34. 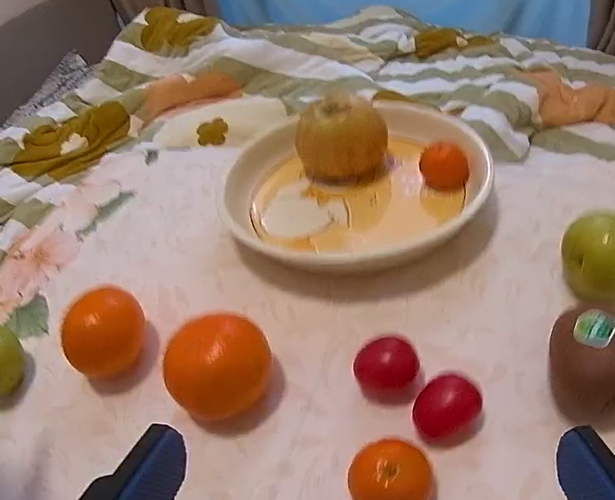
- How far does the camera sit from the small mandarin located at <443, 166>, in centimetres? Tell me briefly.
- Around 30.8 cm.
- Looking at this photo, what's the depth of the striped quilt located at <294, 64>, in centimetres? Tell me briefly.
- Estimated at 96.6 cm.
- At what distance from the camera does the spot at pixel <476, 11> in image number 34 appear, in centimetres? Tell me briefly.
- 127.7 cm from the camera.
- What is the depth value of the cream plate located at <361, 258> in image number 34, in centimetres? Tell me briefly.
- Looks like 24.6 cm.
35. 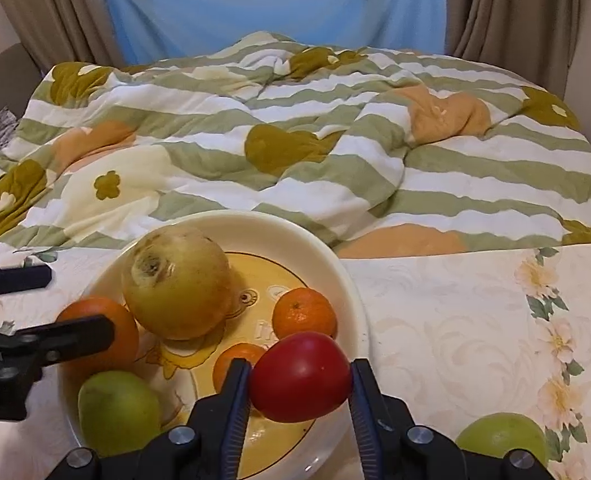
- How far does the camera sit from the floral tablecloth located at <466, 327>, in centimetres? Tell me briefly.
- 20.3 cm from the camera.
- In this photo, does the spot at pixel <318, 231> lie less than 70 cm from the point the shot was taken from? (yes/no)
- Yes.
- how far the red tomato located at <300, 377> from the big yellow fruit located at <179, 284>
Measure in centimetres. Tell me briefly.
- Around 10.5 cm.
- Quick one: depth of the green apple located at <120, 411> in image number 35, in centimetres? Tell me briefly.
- About 14.4 cm.
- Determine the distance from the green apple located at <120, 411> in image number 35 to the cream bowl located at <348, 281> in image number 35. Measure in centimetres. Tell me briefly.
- ~14.5 cm
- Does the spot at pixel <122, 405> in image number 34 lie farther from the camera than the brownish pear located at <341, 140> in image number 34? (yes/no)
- No.
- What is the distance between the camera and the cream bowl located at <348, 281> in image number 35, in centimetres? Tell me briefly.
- Its depth is about 19.6 cm.
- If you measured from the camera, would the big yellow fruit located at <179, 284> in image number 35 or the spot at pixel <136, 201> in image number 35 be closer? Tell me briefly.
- I'd say the big yellow fruit located at <179, 284> in image number 35.
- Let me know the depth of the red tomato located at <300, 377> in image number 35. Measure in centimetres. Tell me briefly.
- The depth is 9.9 cm.
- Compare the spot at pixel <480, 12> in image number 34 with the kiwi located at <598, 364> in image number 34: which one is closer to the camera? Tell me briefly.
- The kiwi located at <598, 364> in image number 34 is closer to the camera.
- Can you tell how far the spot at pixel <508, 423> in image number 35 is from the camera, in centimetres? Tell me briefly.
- Looks like 12.3 cm.
